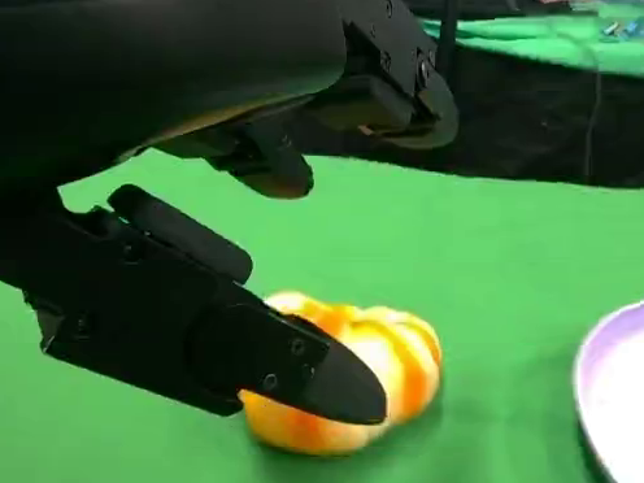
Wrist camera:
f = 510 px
Ranking the spot at pixel (357, 261) and the spot at pixel (569, 321) by depth, the farther comes out as the spot at pixel (357, 261).
The spot at pixel (445, 164) has a depth from the camera of 84.4cm.
The spot at pixel (52, 426) appears at a camera distance of 25.8cm.
The spot at pixel (438, 213) and the spot at pixel (569, 321) sit about 16.8cm from each other.
